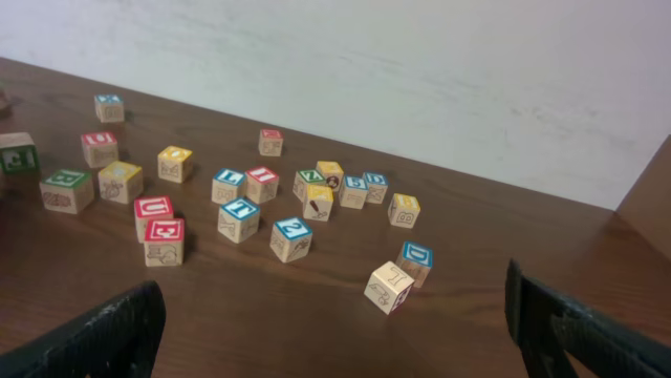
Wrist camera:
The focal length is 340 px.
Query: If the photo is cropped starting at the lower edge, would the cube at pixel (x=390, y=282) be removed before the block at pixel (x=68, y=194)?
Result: yes
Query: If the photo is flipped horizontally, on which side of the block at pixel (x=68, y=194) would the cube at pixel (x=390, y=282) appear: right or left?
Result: left
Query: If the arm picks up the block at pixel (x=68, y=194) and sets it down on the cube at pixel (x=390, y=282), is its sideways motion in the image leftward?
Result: no
